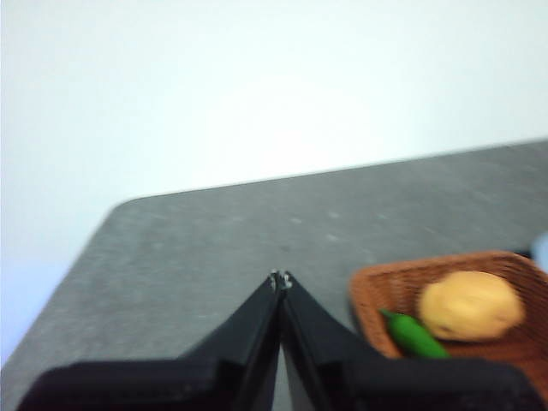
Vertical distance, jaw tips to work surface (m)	0.243
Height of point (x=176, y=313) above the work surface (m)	0.000
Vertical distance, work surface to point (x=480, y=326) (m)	0.048
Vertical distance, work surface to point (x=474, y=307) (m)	0.064
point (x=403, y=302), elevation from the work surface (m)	0.024
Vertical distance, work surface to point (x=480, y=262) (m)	0.056
